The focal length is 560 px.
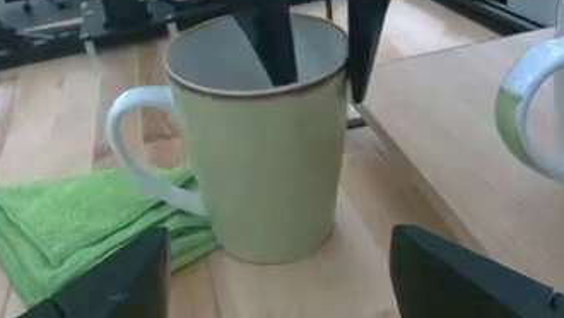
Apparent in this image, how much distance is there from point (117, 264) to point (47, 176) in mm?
389

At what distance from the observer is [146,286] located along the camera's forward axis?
83 mm

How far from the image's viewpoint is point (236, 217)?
0.302m

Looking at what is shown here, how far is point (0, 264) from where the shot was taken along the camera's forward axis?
34.7 cm

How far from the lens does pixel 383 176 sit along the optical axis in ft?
1.255

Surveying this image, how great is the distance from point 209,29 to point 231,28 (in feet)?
0.042

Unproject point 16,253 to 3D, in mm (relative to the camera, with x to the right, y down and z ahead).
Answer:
(-168, 60, 335)

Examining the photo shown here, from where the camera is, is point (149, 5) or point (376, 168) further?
point (149, 5)

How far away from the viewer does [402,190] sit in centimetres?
36.7

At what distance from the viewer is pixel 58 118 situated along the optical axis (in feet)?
1.741

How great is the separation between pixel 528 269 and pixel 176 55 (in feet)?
0.624

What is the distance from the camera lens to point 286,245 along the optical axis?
0.312 m

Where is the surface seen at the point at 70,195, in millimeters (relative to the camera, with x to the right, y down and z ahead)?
(-142, 25, 361)

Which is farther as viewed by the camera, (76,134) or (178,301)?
(76,134)

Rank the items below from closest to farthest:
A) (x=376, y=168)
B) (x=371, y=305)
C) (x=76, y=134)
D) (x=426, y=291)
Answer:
1. (x=426, y=291)
2. (x=371, y=305)
3. (x=376, y=168)
4. (x=76, y=134)

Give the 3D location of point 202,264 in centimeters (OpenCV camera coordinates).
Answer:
(-4.8, 6.2, 32.8)

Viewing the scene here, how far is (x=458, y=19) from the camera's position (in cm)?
61.6

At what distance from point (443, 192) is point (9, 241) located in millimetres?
266

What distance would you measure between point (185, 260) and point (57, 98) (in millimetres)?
340

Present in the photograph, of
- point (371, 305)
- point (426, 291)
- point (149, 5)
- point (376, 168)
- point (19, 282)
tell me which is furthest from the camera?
point (149, 5)

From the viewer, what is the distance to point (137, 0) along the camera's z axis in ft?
2.311

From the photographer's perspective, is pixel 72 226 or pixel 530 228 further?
pixel 72 226

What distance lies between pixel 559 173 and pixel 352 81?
9.6cm
